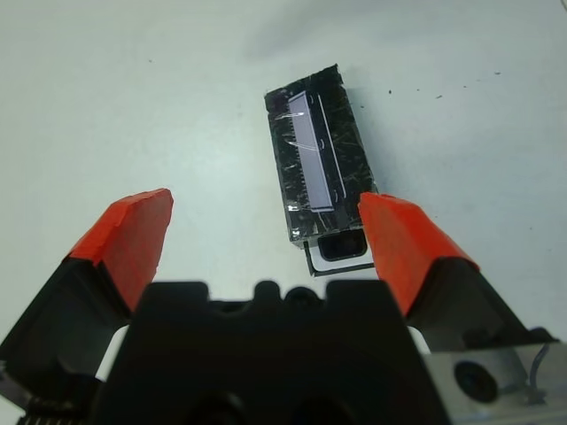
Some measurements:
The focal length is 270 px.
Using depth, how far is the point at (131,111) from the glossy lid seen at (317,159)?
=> 221 mm.
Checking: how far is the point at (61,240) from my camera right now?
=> 308 mm.
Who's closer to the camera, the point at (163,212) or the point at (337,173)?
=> The point at (163,212).
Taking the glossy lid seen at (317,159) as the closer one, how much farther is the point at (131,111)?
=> 109 mm.
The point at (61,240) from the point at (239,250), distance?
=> 231 mm.
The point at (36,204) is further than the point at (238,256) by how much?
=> 104 mm.
